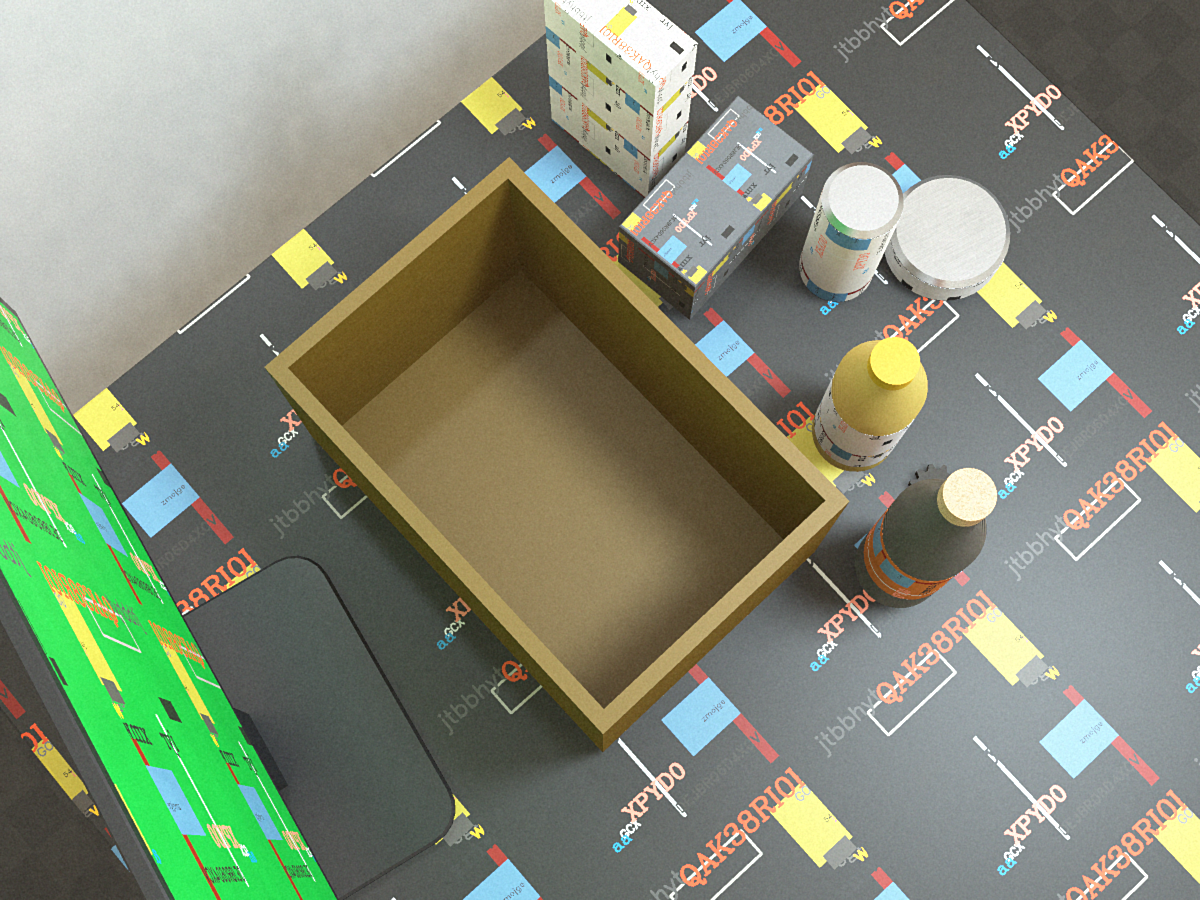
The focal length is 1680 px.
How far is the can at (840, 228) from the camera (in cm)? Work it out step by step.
Actual size ≈ 5.1 cm
Edges: (813, 220), (887, 244)
Size in pixels = √((887 - 813)² + (244 - 220)²) = 78 px
Depth = focal length × actual size / size in pixels = 1680 × 5.1 / 78 = 109.8 cm
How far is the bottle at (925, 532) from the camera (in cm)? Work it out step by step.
Actual size ≈ 5.8 cm
Edges: (894, 501), (962, 569)
Size in pixels = √((962 - 894)² + (569 - 501)²) = 96 px
Depth = focal length × actual size / size in pixels = 1680 × 5.8 / 96 = 101.5 cm
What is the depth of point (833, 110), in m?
1.239
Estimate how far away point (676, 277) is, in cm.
114.3
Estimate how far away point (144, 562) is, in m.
0.994
